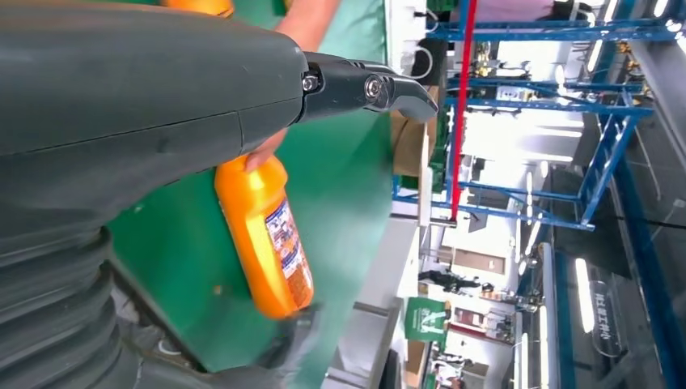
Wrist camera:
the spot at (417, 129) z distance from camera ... 96.8 centimeters.
